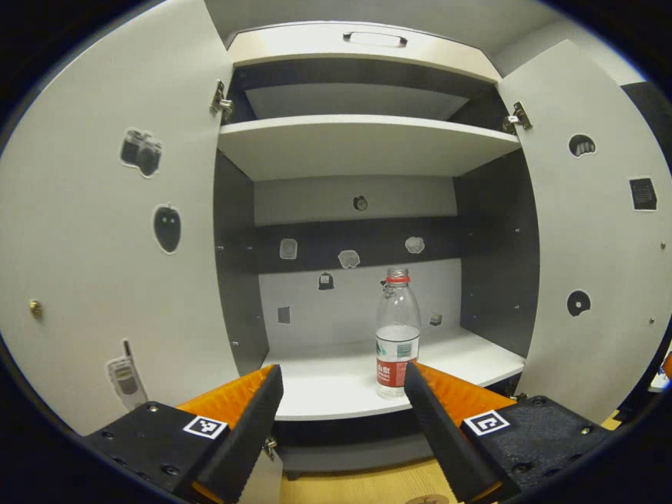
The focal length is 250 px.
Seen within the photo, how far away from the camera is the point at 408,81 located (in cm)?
34.7

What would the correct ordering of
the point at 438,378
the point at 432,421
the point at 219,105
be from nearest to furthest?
the point at 432,421
the point at 438,378
the point at 219,105

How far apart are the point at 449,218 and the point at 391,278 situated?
14.49 inches

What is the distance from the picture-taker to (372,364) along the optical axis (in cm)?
44.1

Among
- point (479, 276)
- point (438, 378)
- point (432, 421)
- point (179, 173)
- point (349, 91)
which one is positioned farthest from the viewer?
point (479, 276)

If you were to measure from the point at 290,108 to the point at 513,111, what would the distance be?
459 millimetres

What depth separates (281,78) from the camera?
34.1cm

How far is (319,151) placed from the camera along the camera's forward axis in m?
0.399

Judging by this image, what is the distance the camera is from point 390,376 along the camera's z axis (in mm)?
305

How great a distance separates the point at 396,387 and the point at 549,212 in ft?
1.247

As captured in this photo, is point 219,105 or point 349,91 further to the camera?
point 349,91

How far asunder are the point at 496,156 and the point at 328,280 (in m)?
0.466

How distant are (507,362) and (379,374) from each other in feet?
0.836

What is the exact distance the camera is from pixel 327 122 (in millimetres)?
294

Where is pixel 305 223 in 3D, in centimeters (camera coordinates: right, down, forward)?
(-6.8, -7.2, 53.8)

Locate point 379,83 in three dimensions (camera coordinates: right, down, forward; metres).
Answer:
(0.080, -0.367, 0.364)

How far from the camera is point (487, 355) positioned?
384 millimetres

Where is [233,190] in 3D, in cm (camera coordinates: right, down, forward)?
(-17.7, -11.9, 38.9)

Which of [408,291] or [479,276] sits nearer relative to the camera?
[408,291]

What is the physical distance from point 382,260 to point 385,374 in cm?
30.4

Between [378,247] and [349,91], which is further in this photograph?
[378,247]

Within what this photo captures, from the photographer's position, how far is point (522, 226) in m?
0.342

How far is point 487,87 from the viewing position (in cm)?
31.1
